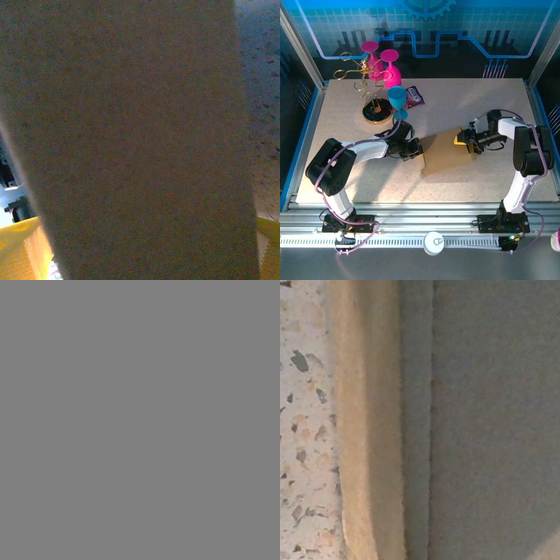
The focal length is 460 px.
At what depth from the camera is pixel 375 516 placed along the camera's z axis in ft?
0.308

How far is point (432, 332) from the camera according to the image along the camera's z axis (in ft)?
0.243

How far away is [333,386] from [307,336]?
13mm

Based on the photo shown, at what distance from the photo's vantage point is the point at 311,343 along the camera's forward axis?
0.332 feet

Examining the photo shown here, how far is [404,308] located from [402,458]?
0.024 m

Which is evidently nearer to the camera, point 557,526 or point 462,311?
point 462,311

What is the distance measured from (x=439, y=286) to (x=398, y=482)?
0.109 feet

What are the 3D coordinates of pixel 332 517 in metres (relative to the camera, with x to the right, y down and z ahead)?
(-0.023, 0.025, 0.115)

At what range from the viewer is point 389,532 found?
0.289ft

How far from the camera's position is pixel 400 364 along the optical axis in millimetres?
74

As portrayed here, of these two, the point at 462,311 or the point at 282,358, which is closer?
the point at 462,311

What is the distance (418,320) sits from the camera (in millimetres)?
73

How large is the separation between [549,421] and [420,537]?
0.034m

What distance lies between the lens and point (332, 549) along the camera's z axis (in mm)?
117

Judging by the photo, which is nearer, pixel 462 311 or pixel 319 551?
pixel 462 311

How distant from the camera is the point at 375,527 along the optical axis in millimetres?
95

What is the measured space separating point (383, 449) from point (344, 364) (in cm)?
2.4

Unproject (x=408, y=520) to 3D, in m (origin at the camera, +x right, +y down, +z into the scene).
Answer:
(-0.002, 0.018, 0.081)

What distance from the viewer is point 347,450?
0.105 m

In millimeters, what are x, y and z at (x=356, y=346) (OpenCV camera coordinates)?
(-12, -14, 90)

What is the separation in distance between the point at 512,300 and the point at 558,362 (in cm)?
1.6
